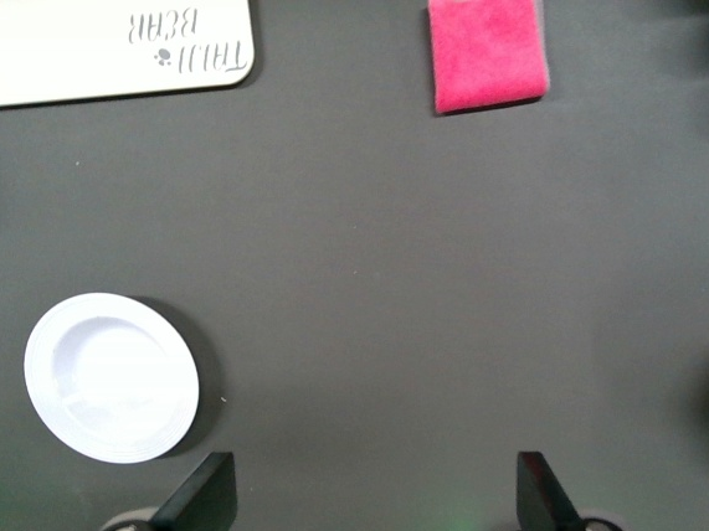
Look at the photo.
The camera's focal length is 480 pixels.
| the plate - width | 9 inches. |
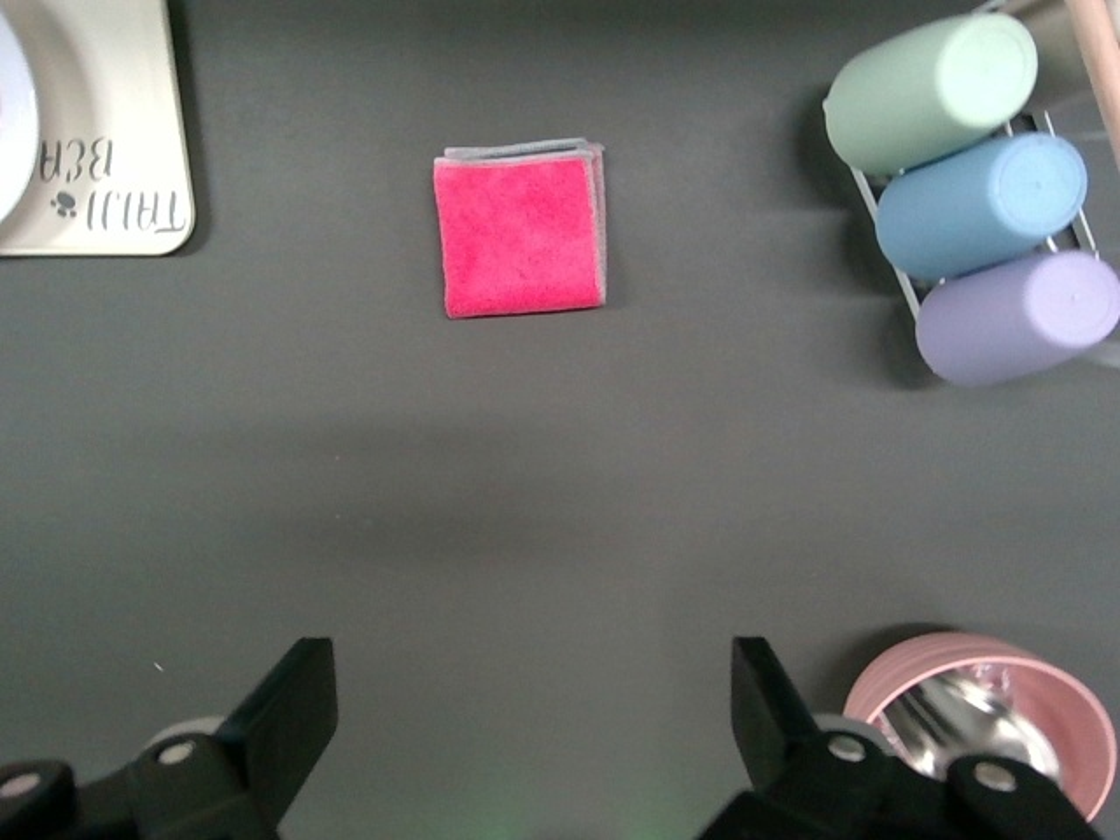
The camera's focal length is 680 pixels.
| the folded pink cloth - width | 5 inches. |
